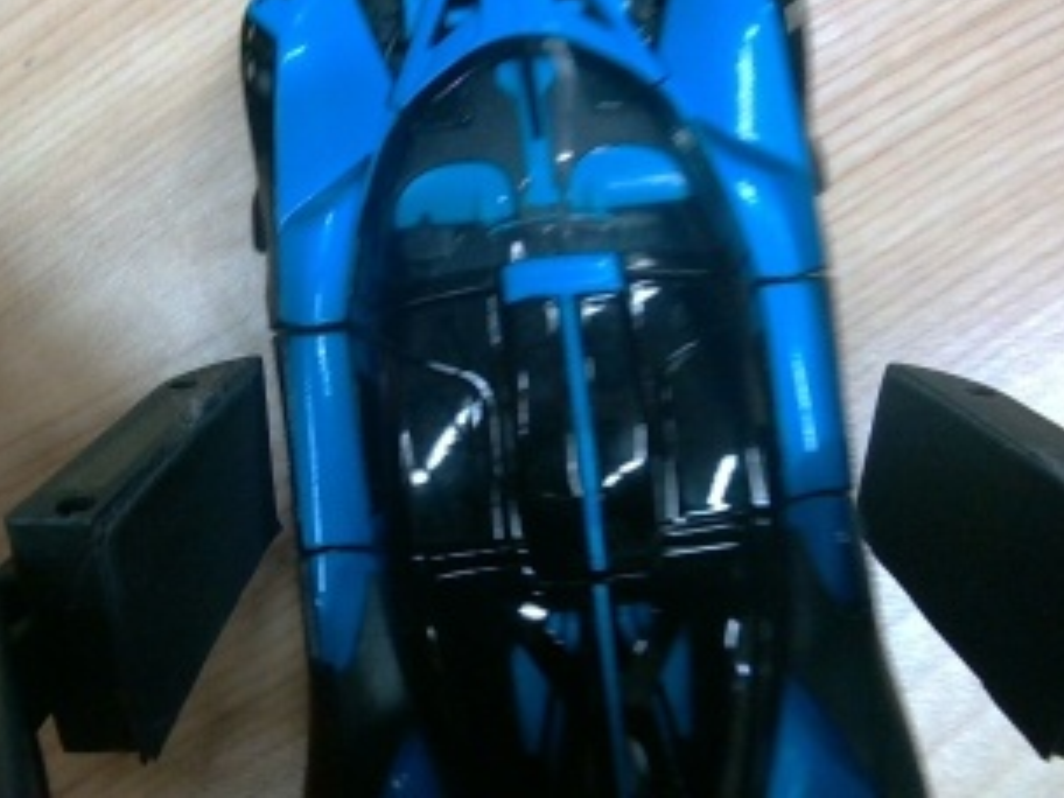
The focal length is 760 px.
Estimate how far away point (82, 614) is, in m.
0.061
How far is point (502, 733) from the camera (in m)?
0.069
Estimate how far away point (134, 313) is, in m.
0.111
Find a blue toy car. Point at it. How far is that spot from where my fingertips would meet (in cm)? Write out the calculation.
Where the fingertips would meet: pixel (561, 429), depth ≈ 11.4 cm
Blue toy car: pixel (540, 236), depth ≈ 7.4 cm
Ahead = object depth − fingertip depth = 7.4 − 11.4 = -4.0 cm
Right of the fingertips ≈ -0.5 cm
Down from the fingertips ≈ -2.1 cm
Distance = √(ahead² + right² + down²) = √((-4.0)² + (-0.5)² + (-2.1)²) = 4.5 cm
